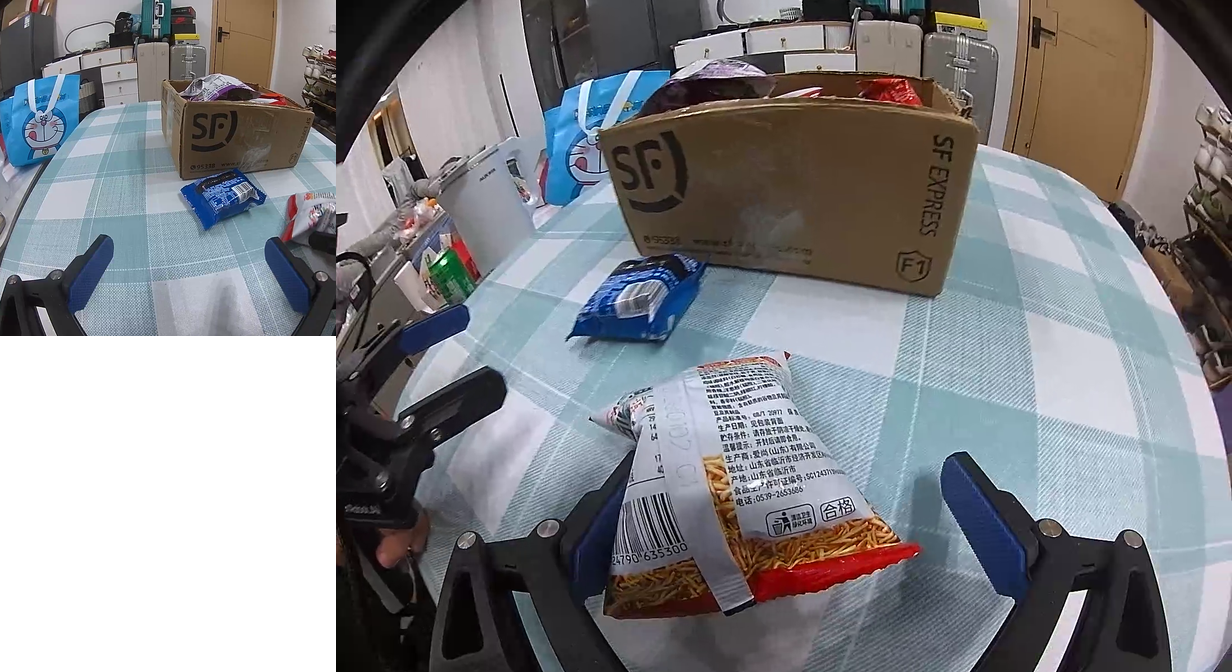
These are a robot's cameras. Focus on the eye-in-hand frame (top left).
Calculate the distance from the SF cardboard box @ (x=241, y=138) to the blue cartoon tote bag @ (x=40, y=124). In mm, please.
625 mm
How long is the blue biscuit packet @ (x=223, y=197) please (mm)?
87 mm
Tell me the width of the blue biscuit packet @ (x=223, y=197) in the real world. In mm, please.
60 mm
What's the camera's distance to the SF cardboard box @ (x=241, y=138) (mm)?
251 mm
